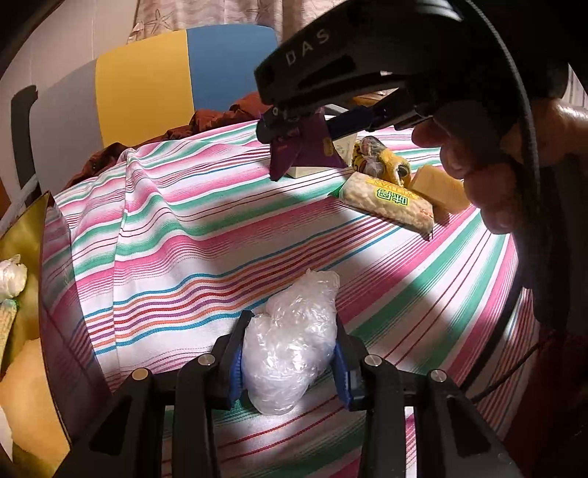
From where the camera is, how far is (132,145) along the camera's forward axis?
0.620 m

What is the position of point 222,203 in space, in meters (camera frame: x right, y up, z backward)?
(-0.063, 0.051, -0.205)

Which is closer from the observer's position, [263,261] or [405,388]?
[405,388]

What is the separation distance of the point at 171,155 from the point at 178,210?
153 mm

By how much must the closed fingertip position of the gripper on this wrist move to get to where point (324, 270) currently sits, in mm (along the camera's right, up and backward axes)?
(25, 26, -27)

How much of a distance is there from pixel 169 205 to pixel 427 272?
243 millimetres

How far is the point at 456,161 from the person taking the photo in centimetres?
6.8

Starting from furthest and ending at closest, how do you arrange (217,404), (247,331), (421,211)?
1. (421,211)
2. (247,331)
3. (217,404)

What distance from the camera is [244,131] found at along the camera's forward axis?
338 mm

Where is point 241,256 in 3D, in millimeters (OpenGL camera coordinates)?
(-34, 0, -161)

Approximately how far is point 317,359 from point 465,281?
15.7 cm

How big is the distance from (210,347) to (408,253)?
167mm

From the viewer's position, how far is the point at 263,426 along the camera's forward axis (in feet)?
0.278

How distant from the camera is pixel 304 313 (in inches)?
3.94

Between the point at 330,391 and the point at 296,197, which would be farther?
the point at 296,197

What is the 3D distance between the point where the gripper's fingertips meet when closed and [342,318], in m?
0.033

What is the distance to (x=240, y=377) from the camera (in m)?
0.083

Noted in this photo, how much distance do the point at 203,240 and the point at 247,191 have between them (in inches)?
3.03

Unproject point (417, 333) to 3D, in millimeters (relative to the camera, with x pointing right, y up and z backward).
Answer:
(83, -49, -123)

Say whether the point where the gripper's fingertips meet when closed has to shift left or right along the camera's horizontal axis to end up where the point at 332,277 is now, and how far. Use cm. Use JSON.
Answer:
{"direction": "right", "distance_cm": 2.4}

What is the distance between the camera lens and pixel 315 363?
3.56 inches

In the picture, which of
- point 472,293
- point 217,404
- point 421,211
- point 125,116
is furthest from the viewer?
point 125,116

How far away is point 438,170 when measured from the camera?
0.612ft

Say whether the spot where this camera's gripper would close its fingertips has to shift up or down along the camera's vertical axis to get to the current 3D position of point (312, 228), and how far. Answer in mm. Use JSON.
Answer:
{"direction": "up", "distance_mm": 59}

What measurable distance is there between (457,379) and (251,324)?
133 mm

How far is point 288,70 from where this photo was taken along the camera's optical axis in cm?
6.1

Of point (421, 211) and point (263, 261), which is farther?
point (421, 211)
